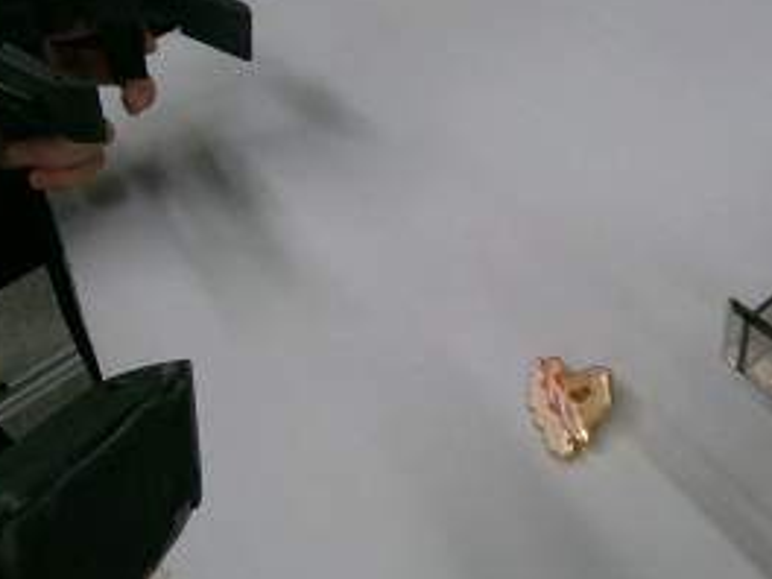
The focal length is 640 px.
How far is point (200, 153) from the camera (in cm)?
38.5
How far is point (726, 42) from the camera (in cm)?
31.2
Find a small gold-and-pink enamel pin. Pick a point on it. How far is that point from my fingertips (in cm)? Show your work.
Where the fingertips would meet: at (484, 370), depth ≈ 11.2 cm
Small gold-and-pink enamel pin: at (565, 396), depth ≈ 21.7 cm
Ahead = object depth - fingertip depth = 21.7 - 11.2 = 10.5 cm
Right of the fingertips ≈ 3.6 cm
Down from the fingertips ≈ 1.5 cm
Distance = √(ahead² + right² + down²) = √(10.5² + 3.6² + 1.5²) = 11.2 cm
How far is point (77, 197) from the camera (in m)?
0.39
